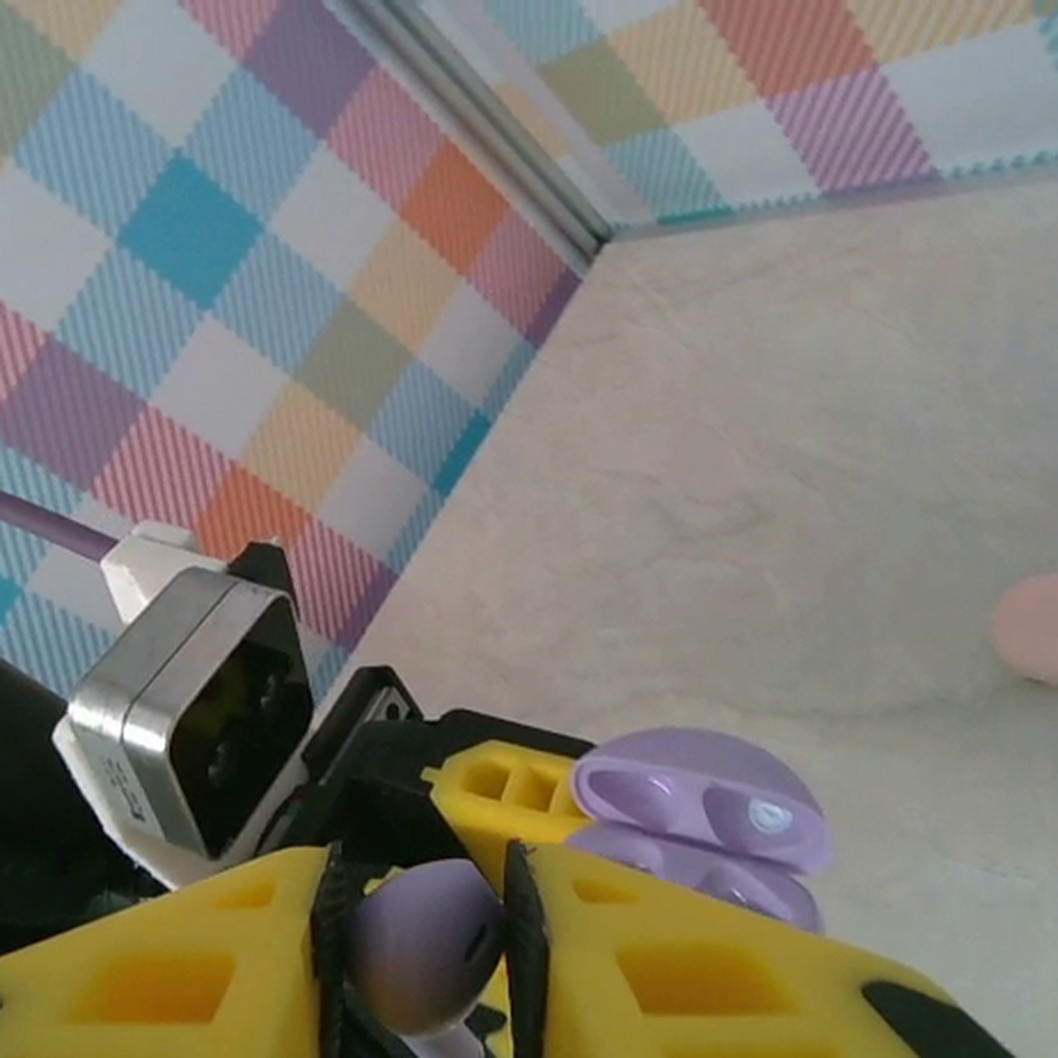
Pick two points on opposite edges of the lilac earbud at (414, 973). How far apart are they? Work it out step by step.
Real size ≈ 1.4 cm
Opposite edges: (349, 973), (493, 973)
Apparent size = 493 − 349 = 144 px
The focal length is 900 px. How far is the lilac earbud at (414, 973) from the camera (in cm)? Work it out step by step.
Depth = focal length × real size / apparent size = 900 × 1.4 / 144 = 8.8 cm
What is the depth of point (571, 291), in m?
0.901
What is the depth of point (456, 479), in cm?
87.5
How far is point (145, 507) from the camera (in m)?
0.732
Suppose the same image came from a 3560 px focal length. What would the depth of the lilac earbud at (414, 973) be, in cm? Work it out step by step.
Depth = focal length × real size / apparent size = 3560 × 1.4 / 144 = 34.6 cm
